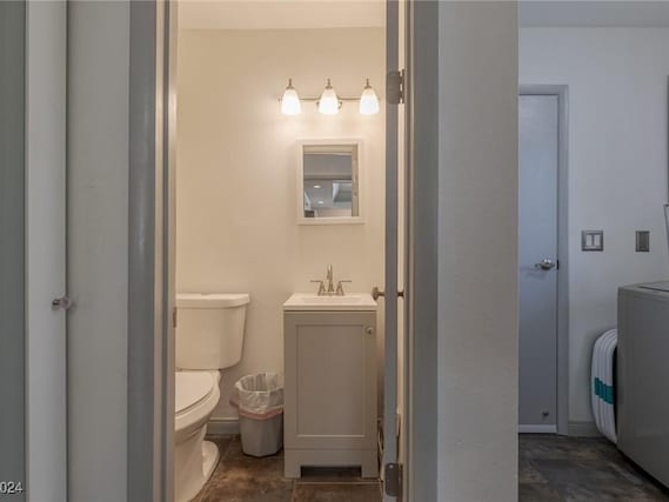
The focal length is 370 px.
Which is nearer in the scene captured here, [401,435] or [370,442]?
[401,435]

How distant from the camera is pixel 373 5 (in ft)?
6.42

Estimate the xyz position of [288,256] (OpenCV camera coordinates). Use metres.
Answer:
(-0.27, 0.03, 2.15)

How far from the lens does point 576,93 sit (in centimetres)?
215

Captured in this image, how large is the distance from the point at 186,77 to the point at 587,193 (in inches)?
95.5

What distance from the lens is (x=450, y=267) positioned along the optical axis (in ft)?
3.11

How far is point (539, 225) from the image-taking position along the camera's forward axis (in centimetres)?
218

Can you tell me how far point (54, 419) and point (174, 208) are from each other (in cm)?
60

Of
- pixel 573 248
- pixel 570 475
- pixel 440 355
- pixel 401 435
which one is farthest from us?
pixel 573 248

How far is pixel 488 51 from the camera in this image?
941 mm

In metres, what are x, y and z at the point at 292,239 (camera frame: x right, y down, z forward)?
(-0.25, -0.07, 2.15)

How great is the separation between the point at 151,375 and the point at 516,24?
1281 mm

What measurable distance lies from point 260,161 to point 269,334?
1.01 m

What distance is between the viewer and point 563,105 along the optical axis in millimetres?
2147

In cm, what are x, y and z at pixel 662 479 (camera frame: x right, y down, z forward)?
(144, 100, 162)

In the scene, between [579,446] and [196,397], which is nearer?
[196,397]

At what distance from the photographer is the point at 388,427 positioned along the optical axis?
107cm

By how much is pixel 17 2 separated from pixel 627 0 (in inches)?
102

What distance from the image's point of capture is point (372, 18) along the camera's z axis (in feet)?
6.71

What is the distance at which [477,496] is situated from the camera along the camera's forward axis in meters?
0.95

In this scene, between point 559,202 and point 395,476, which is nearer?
point 395,476

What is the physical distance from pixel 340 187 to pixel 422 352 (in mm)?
1353

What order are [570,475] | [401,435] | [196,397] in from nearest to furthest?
[401,435] < [196,397] < [570,475]
